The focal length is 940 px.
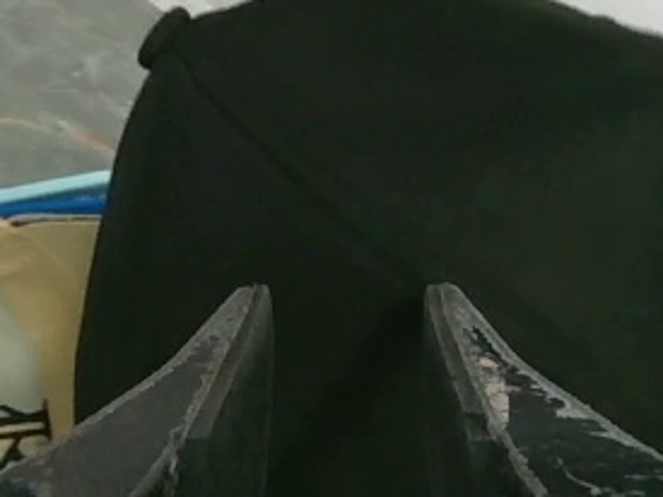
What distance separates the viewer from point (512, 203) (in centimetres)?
15.6

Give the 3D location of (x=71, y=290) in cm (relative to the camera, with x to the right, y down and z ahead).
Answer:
(-10.1, 1.6, 37.0)

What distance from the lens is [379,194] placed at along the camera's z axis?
0.16 metres

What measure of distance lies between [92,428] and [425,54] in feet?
0.34

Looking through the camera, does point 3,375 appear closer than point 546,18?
No

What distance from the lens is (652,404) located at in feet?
0.51

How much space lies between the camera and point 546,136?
0.514 feet

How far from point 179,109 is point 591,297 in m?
0.08

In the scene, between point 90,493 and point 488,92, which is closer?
point 90,493

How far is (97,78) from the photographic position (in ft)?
1.73

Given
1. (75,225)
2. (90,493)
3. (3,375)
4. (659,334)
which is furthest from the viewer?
(3,375)

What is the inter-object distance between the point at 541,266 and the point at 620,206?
1.7 centimetres

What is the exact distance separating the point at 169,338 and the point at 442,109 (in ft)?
0.22

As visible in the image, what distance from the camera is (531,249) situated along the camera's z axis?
0.15 m

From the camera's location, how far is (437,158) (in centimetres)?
16.0

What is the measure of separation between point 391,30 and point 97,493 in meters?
0.12

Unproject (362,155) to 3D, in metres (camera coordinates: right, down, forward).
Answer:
(0.005, -0.016, 0.162)

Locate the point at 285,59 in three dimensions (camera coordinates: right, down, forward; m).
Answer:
(-0.009, -0.035, 0.174)

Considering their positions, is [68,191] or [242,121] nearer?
[242,121]

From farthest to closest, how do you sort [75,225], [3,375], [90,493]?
[3,375]
[75,225]
[90,493]

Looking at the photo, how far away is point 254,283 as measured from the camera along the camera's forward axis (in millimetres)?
154

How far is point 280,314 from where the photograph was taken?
164 millimetres
